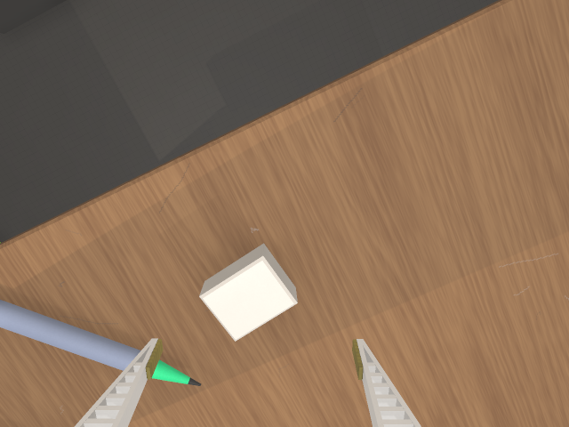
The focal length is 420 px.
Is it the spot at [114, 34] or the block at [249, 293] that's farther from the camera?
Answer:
the spot at [114, 34]
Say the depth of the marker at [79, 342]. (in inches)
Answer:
9.2 in
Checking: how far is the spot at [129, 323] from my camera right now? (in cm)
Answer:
24.5 cm
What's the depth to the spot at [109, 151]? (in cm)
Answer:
96.6 cm
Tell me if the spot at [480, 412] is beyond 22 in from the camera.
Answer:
no
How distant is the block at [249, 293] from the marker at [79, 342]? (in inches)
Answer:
4.0 in
